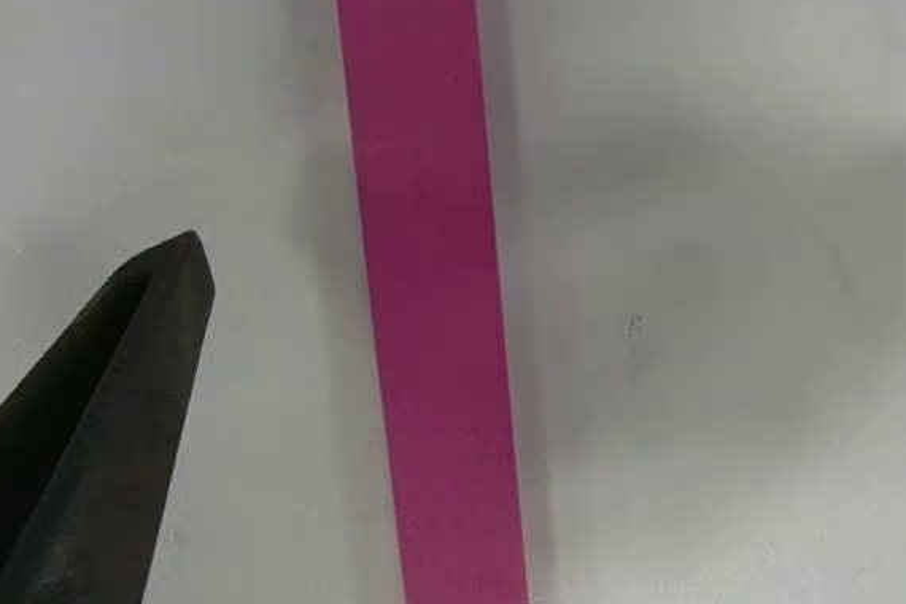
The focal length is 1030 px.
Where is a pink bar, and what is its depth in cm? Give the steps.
Location: (425, 232)
Opposite edges: (361, 231), (494, 220)
Span in the image = sqrt((494 - 361)^2 + (231 - 220)^2) = 133 px
Actual span ≈ 1.8 cm
Depth = focal length * actual span / span in the image = 1030 * 1.8 / 133 = 13.9 cm
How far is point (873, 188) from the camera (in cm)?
15.2
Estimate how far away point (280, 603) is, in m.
0.15
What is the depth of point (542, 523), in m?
0.16
